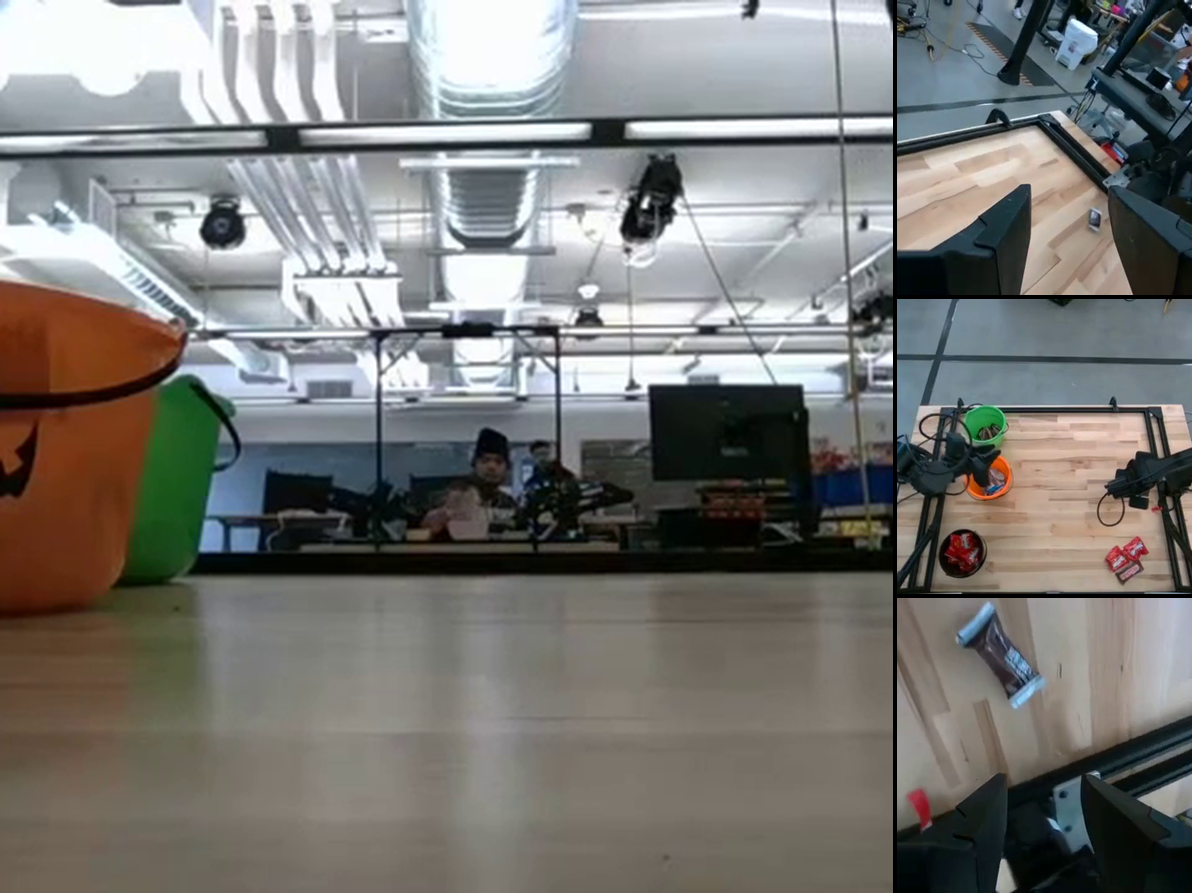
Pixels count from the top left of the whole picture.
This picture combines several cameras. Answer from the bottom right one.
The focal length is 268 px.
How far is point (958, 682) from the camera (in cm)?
19.1
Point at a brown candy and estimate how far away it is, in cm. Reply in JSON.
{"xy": [1000, 657], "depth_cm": 17.7}
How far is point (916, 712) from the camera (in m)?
0.192
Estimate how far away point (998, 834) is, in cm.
8.5
